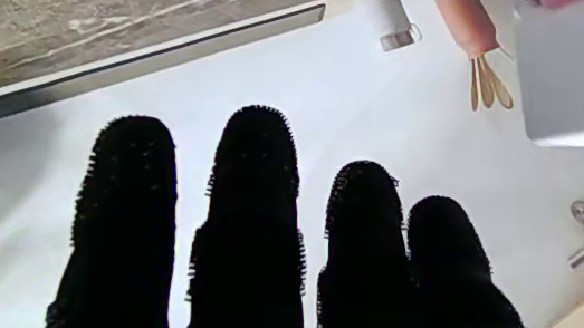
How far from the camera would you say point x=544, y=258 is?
27.8 in.
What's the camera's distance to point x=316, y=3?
24.0 in.
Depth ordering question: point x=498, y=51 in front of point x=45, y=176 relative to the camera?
No.
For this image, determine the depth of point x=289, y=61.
26.9 in.
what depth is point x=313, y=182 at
25.9 in.
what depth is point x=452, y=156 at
28.0 in.
